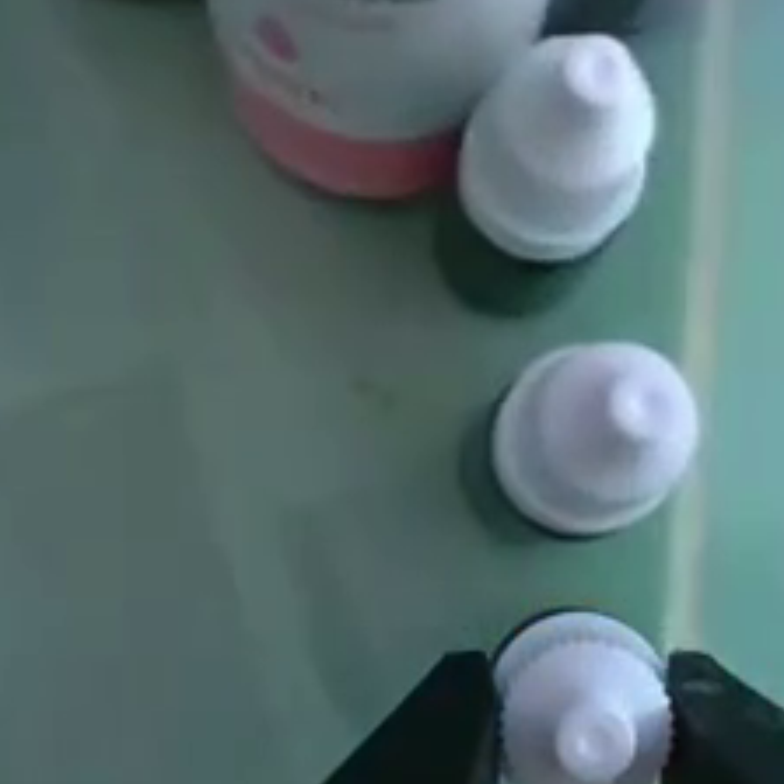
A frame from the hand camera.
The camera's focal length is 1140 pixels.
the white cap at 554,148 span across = 0.7 inches
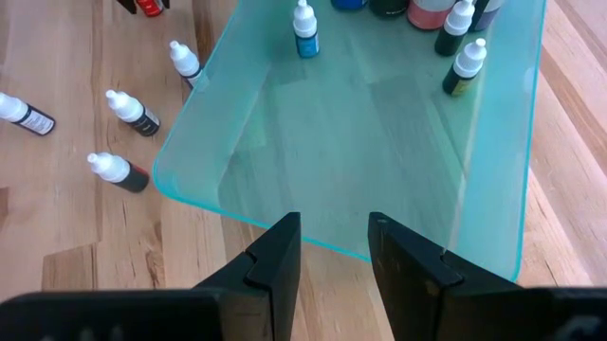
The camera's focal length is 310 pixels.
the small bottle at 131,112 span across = 0.7 inches
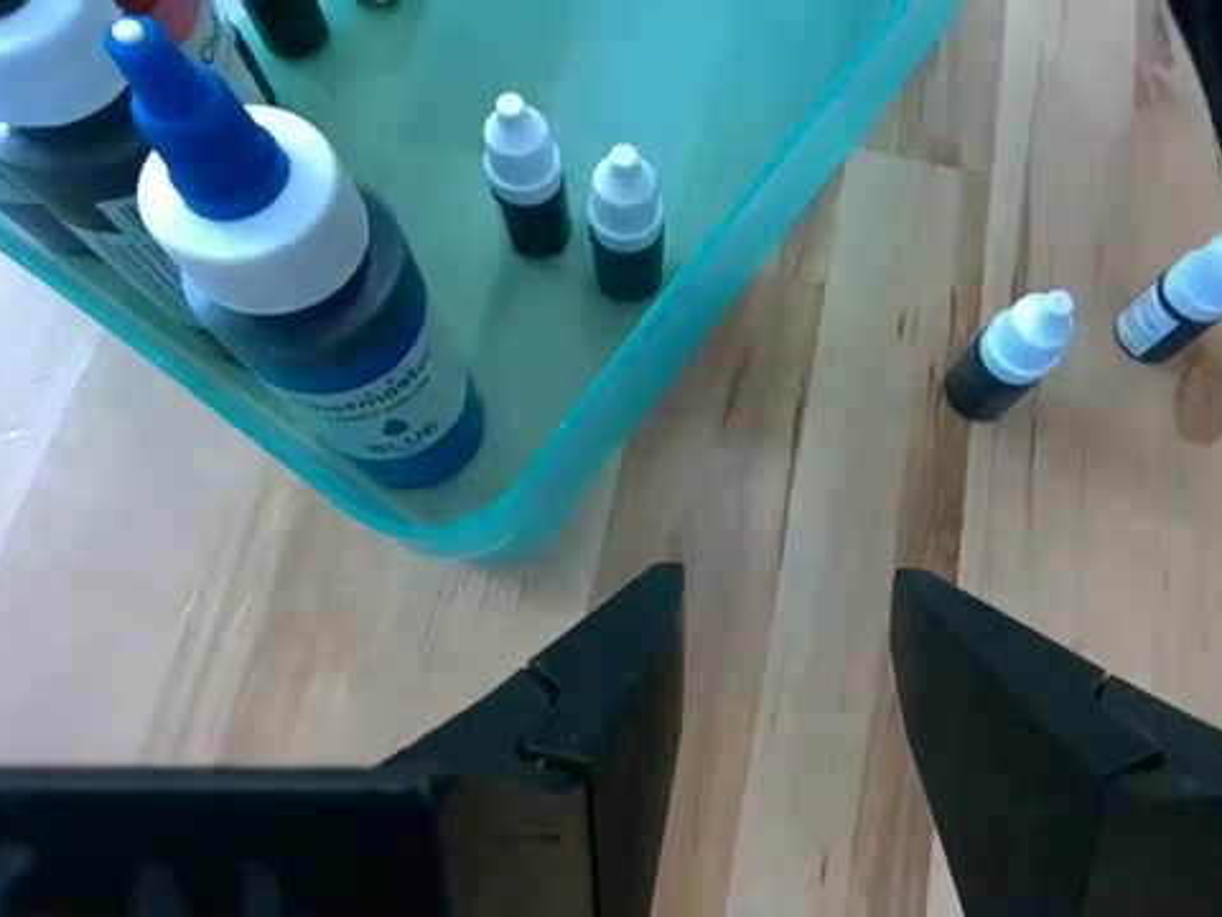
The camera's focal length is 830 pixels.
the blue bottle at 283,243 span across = 1.3 inches
